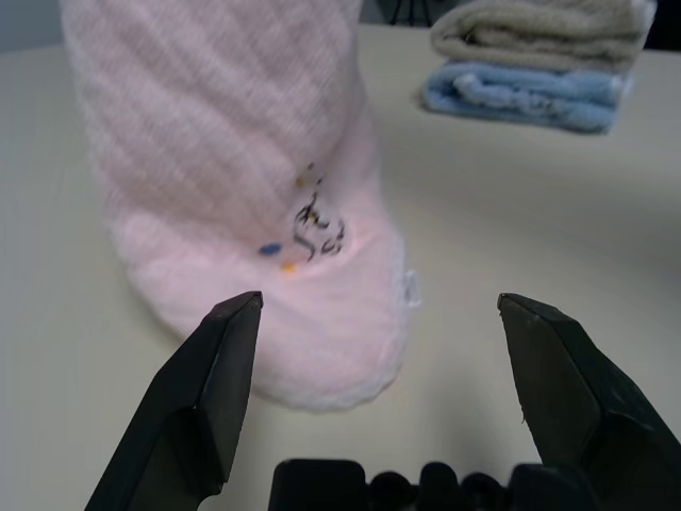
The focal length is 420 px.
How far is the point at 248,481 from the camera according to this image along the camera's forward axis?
0.463 ft

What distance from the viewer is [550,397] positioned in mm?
89

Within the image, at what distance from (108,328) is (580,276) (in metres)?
0.24

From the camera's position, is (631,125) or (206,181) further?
(631,125)

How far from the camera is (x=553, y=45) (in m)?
0.34

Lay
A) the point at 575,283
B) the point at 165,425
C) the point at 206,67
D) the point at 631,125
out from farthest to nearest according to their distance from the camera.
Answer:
the point at 631,125 → the point at 575,283 → the point at 206,67 → the point at 165,425

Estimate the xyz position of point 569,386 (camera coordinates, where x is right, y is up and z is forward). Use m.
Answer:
(0.044, -0.025, 0.081)

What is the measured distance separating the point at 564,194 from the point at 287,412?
0.759ft

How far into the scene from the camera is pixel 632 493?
6.7cm

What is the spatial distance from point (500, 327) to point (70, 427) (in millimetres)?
182

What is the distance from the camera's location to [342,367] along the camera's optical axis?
0.17 meters

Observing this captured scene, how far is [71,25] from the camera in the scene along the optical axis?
0.459 ft

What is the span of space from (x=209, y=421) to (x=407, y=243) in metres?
0.18

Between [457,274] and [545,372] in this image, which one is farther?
[457,274]

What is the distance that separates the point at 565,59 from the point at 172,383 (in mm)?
394

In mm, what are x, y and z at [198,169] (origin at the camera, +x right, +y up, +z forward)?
(-56, 35, 165)

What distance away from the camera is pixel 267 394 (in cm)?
16.4

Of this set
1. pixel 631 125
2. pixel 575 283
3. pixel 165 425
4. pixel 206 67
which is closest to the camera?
pixel 165 425

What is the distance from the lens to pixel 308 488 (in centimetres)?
5.7

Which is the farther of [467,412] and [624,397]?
[467,412]

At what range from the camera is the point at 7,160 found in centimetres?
36.9

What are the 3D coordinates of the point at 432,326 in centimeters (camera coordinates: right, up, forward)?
(4.2, -3.1, 19.2)

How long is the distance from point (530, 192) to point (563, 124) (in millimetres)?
119
